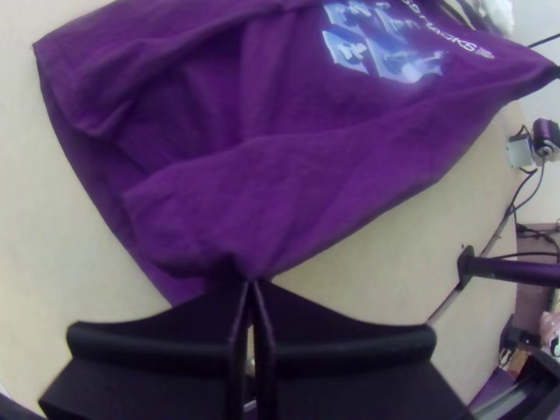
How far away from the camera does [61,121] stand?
0.16 metres

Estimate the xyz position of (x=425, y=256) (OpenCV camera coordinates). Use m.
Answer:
(0.179, 0.054, 0.289)

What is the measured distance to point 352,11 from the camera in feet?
0.89

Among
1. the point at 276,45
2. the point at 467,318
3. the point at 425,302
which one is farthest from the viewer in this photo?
the point at 467,318

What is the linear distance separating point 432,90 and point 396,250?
22.9 cm

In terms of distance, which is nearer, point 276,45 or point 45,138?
point 45,138

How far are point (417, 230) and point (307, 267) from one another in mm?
148

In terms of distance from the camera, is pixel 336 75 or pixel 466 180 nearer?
pixel 336 75

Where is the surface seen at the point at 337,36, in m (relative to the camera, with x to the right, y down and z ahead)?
(0.071, -0.198, 0.257)

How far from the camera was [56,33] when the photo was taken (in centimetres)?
14.7

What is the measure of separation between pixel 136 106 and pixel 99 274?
0.14m

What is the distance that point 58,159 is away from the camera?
163mm

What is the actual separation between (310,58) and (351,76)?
0.05 meters

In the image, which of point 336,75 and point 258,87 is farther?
point 336,75

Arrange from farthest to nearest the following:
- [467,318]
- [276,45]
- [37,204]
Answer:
1. [467,318]
2. [276,45]
3. [37,204]

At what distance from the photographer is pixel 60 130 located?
0.16 m

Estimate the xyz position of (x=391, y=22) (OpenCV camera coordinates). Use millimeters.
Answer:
(171, -271, 295)

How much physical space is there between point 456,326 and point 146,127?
471 millimetres

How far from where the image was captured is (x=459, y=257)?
1.041ft

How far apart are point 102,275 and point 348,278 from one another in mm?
220

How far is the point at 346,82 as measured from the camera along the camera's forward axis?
250mm

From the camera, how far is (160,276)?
0.598 ft

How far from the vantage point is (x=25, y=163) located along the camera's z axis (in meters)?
0.15
